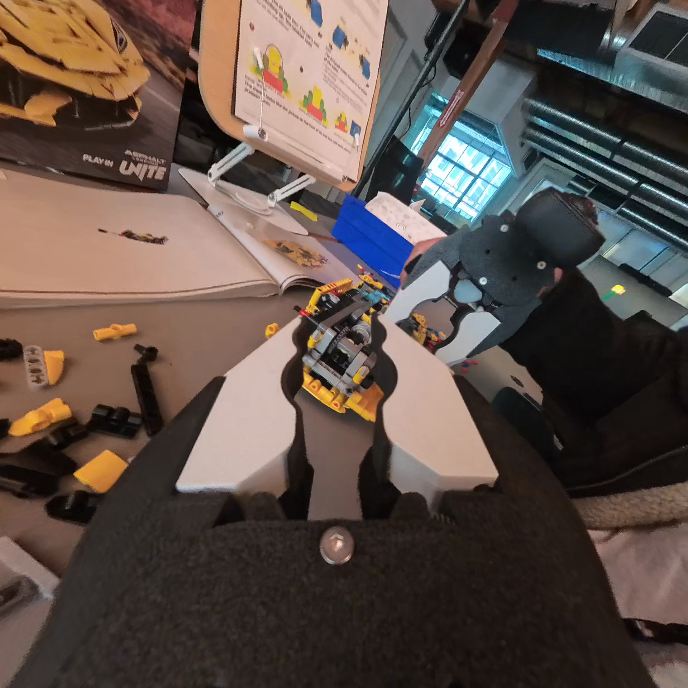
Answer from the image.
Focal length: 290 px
### Work out how far the open instruction book at 130,257 is from the camera's viewpoint. No need to be exact.
272 millimeters

### Range to the grey table at 208,357? No need to be exact.
239 millimeters

### Can you tell how far the chassis at 340,353 is from the camera? No need to be exact.
243 millimeters

### What's the camera depth reading for the set box at 85,93? No need to be exact.
296 millimeters

### Does the spot at 587,213 or the blue bin at 368,242 sit farther from the camera?
The blue bin at 368,242

### Tell me whether the spot at 124,268 is closer to the camera than the spot at 60,506. (yes/no)
No

### Between the open instruction book at 130,257 and the blue bin at 368,242, what's the distance? No need to be exact.
527 millimeters

